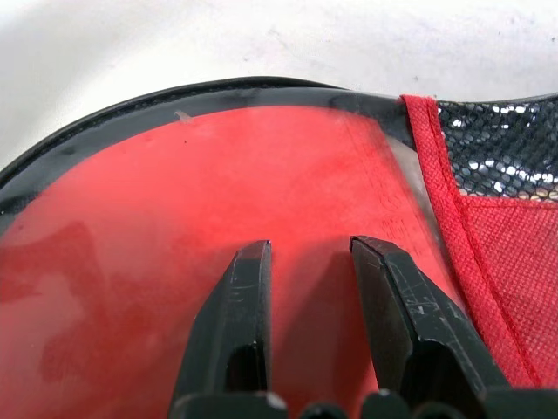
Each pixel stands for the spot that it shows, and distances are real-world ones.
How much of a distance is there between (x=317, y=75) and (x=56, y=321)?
13.6 centimetres

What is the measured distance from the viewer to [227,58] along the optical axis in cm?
15.3

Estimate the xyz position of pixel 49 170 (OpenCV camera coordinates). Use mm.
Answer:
(-78, -14, 116)

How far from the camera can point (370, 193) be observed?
0.395 feet

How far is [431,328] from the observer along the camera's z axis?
6.3 cm

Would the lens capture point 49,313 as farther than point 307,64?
No

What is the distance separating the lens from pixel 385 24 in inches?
6.63

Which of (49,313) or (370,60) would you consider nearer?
(49,313)

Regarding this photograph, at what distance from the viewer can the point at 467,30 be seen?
0.17 m

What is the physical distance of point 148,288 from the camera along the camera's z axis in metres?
0.10

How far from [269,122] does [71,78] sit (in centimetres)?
8.8

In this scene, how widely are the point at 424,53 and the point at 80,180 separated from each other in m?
0.16

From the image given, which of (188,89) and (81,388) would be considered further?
(188,89)

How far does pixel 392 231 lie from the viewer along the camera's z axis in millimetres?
114

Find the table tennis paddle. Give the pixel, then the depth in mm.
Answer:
[219,193], 118 mm

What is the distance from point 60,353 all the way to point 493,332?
0.12m

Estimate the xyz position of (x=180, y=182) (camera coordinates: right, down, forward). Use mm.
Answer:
(-34, -10, 119)

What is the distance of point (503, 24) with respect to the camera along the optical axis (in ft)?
0.56
